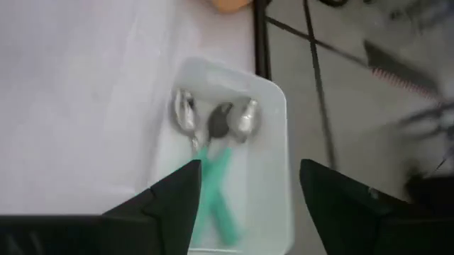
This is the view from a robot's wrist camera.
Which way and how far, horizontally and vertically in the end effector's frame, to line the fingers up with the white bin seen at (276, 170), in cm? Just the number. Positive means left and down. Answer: -4.3, 7.8
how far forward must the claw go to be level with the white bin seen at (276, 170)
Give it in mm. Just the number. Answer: 129
